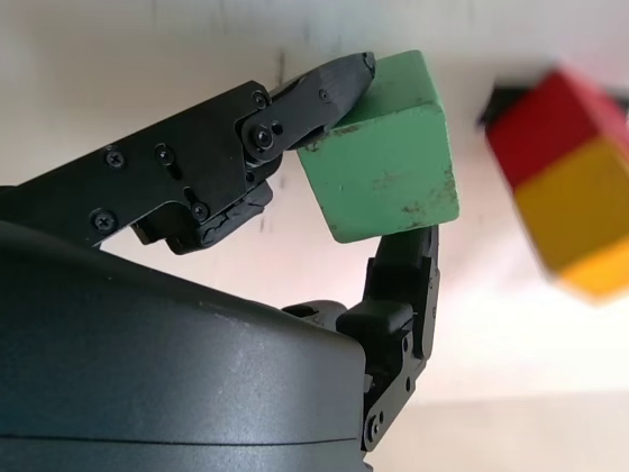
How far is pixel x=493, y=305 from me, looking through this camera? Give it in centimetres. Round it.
43 cm
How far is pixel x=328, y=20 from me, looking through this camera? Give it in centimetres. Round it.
18 cm
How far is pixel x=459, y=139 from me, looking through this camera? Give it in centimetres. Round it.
24 cm
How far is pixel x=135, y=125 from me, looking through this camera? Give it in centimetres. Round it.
22 cm
